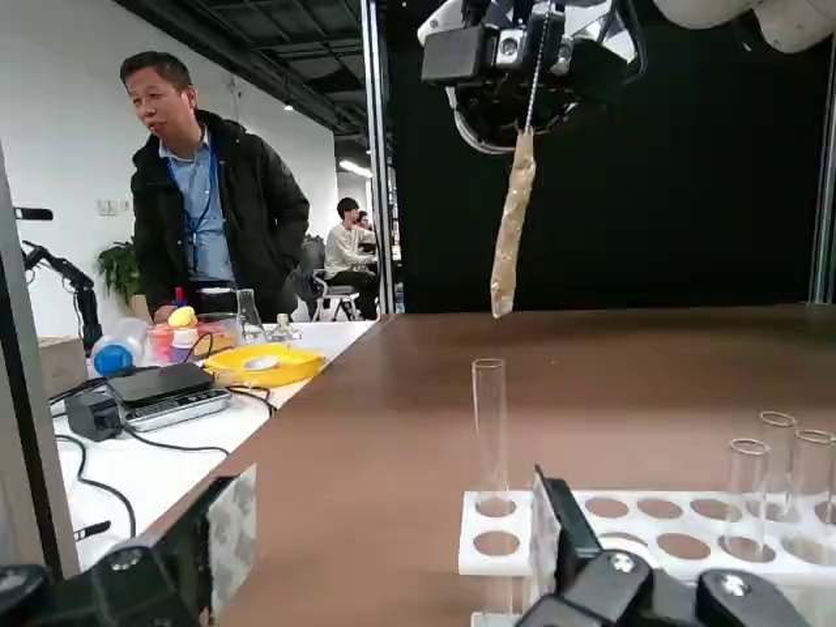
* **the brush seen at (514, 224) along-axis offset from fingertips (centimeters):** 18.5
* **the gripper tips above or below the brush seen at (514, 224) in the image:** below
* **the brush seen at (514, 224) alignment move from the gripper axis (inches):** right: 2.6 and up: 3.6
